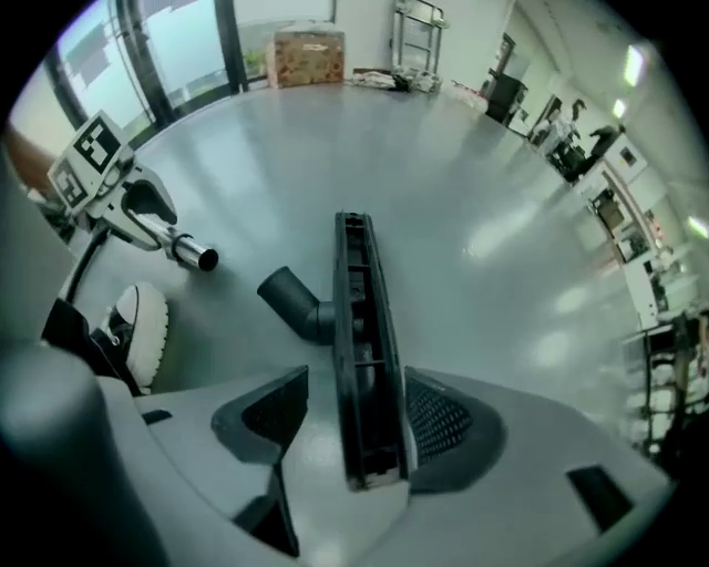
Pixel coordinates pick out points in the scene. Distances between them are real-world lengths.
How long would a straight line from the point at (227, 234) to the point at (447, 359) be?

about 13.9 inches

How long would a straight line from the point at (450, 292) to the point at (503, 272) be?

about 4.9 inches

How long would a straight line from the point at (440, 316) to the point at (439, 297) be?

about 1.0 inches

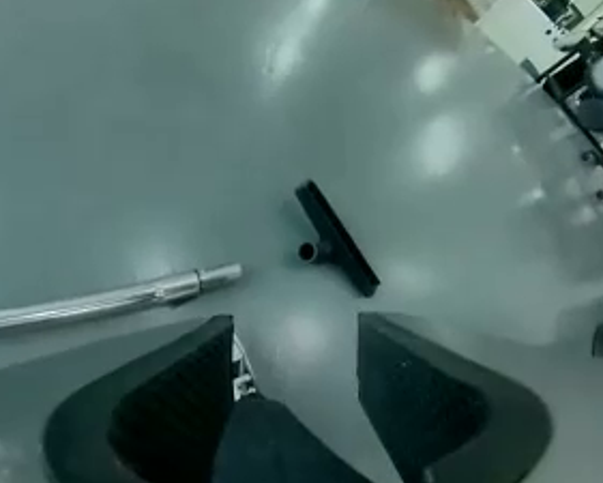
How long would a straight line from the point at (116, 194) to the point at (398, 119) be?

about 32.8 inches

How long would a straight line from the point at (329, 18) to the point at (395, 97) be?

about 15.7 inches

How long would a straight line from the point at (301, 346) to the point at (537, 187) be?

about 54.6 inches

